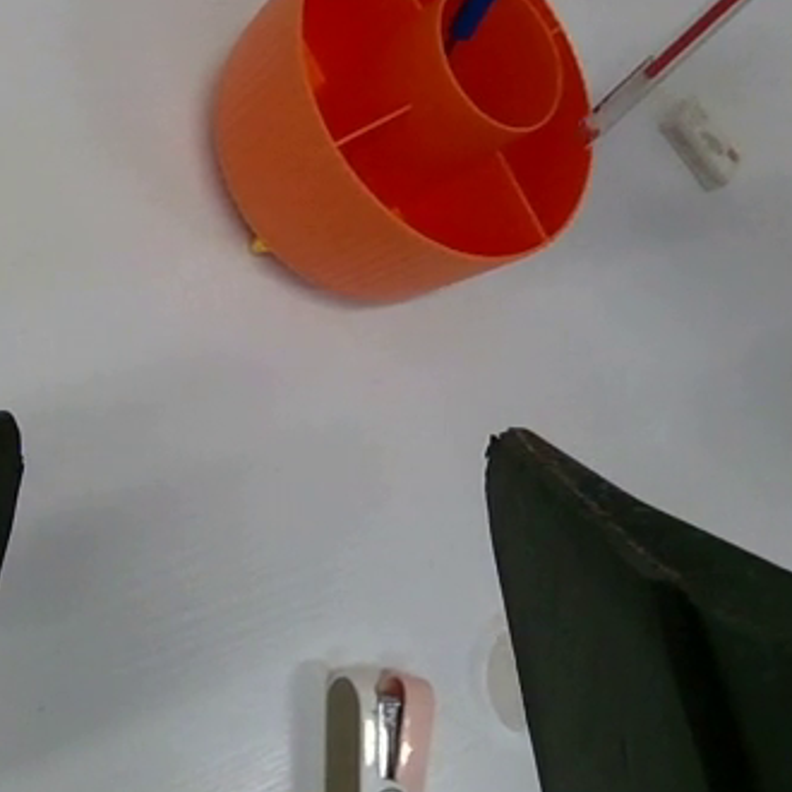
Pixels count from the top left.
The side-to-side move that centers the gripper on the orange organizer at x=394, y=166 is 4.8 centimetres right.
